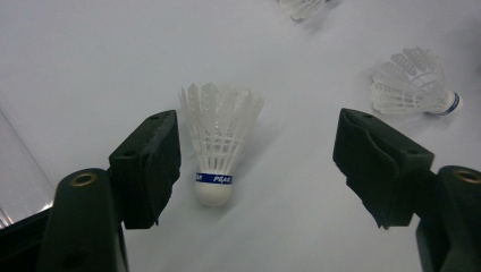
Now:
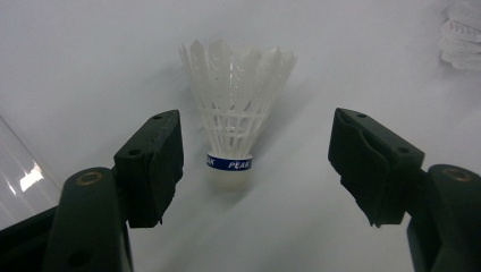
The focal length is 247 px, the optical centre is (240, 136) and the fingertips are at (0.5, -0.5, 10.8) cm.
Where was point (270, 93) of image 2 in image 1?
[246, 122]
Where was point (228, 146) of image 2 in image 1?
[213, 163]
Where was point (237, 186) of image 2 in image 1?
[222, 198]
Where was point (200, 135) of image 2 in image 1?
[192, 160]
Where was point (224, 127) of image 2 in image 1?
[210, 147]
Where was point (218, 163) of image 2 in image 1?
[205, 178]
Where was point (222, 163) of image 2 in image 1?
[209, 177]
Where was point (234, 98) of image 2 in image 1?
[219, 125]
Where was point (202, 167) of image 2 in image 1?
[192, 186]
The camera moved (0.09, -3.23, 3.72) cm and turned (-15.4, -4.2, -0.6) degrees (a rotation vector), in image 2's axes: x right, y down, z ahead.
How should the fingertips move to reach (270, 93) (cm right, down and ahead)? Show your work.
Same point in image 1: (246, 122)
Lens distortion: small
With the camera's turn undone = (246, 122) rotated by (15.4, 4.2, 0.6) degrees = (266, 53)
Parallax in y = 53 − 93 = -40 px
Pixels from centre = 53 − 136 = -83 px
Depth = (focal length × move down − pixels from centre × move ahead) / parallax = (247 × (-3.23) − (-83) × 3.72) / (-40) = (-797.81 − (-308.76)) / (-40) = -489.05 / (-40) = 12.2 cm
Right of the camera = (x − centre x) × depth / focal length = (270 − 240) × 12.2 / 247 = 1.5 cm
Down from the camera = (y − centre y) × depth / focal length = (93 − 136) × 12.2 / 247 = -2.1 cm
Offset = (right, down, depth) − fingertips = (1.5, -2.1, 12.2) − (0.5, -0.5, 10.8) = (1.0, -1.6, 1.4) cm
Would the fingertips close on that exact spot? no
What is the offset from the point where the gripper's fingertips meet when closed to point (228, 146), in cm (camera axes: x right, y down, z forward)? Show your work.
Same point in image 1: (213, 163)
Lens distortion: small
With the camera's turn undone = (213, 163) rotated by (15.4, 4.2, 0.6) degrees = (231, 96)
Parallax in y = 96 − 146 = -50 px
Pixels from centre = 96 − 136 = -40 px
Depth = (focal length × move down − pixels from centre × move ahead) / parallax = (247 × (-3.23) − (-40) × 3.72) / (-50) = (-797.81 − (-148.8)) / (-50) = -649.01 / (-50) = 13.0 cm
Right of the camera = (x − centre x) × depth / focal length = (228 − 240) × 13.0 / 247 = -0.6 cm
Down from the camera = (y − centre y) × depth / focal length = (146 − 136) × 13.0 / 247 = 0.5 cm
Offset = (right, down, depth) − fingertips = (-0.6, 0.5, 13.0) − (0.5, -0.5, 10.8) = (-1.1, 1.0, 2.2) cm
Would the fingertips close on that exact spot? no
